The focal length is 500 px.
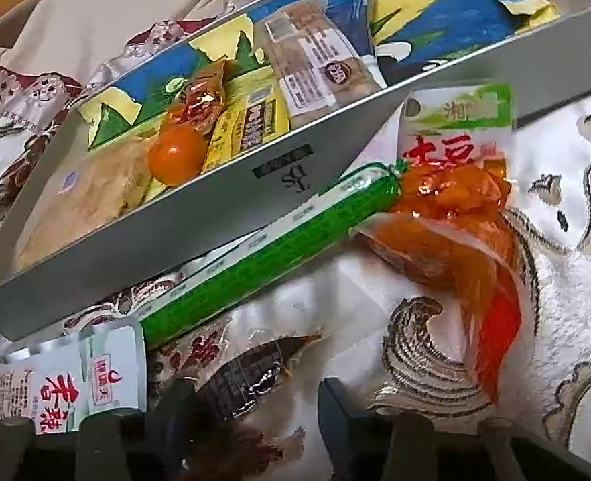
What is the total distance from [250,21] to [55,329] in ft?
0.924

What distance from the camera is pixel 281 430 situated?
15.4cm

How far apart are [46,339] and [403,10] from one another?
0.994 feet

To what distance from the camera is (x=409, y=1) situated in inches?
12.74

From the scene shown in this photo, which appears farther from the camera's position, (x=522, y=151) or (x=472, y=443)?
(x=522, y=151)

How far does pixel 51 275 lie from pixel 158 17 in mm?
378

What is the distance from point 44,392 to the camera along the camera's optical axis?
198mm

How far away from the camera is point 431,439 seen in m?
0.084

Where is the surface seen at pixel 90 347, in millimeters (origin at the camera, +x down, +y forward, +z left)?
(46, 202, 89)

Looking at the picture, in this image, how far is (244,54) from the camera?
1.223 ft

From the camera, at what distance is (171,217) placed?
196 mm

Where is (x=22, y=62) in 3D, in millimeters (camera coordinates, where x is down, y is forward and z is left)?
(-215, 501, 315)

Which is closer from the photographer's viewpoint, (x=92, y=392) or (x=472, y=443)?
(x=472, y=443)

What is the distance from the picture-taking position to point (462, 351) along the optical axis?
0.148m

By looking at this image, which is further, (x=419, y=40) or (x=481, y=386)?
(x=419, y=40)

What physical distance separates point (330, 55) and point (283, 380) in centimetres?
14.1

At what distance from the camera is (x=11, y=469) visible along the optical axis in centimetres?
6.4
